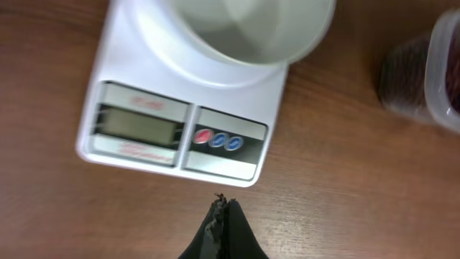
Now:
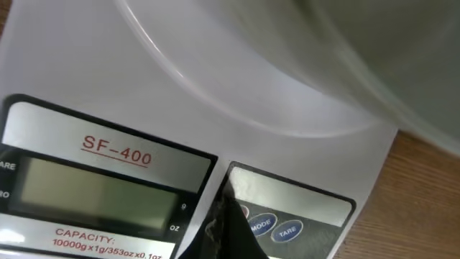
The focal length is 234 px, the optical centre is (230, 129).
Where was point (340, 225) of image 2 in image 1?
[262, 139]
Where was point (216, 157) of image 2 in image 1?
[190, 103]
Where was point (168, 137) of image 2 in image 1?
[168, 95]
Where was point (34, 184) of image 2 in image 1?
[112, 120]
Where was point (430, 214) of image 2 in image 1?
[328, 143]
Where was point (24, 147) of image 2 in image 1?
[108, 103]
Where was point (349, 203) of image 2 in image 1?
[264, 126]
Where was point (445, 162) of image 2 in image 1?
[330, 110]
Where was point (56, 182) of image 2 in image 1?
[121, 119]
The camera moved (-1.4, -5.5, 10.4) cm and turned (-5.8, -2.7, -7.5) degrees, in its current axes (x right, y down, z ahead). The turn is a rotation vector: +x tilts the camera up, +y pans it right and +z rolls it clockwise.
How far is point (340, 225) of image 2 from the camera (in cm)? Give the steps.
In image 1: (262, 139)
Lens distortion: small
Corrected for the turn = (262, 139) rotated by (5.8, 2.7, 7.5) degrees = (273, 120)
Shift in y = 120 - 225 = -105 px
Pixels from centre = 120 - 129 = -9 px
Depth = (focal length * move down - pixels from centre * move ahead) / shift = (234 * (-5.5) - (-9) * 10.4) / (-105) = (-1287 - (-93.6)) / (-105) = -1193.4 / (-105) = 11.4 cm
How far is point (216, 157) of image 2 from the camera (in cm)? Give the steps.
In image 1: (190, 103)
Lens distortion: small
Corrected for the turn = (190, 103) rotated by (5.8, 2.7, 7.5) degrees = (206, 75)
Shift in y = 75 - 157 = -82 px
Pixels from centre = 75 - 129 = -54 px
Depth = (focal length * move down - pixels from centre * move ahead) / shift = (234 * (-5.5) - (-54) * 10.4) / (-82) = (-1287 - (-561.6)) / (-82) = -725.4 / (-82) = 8.8 cm
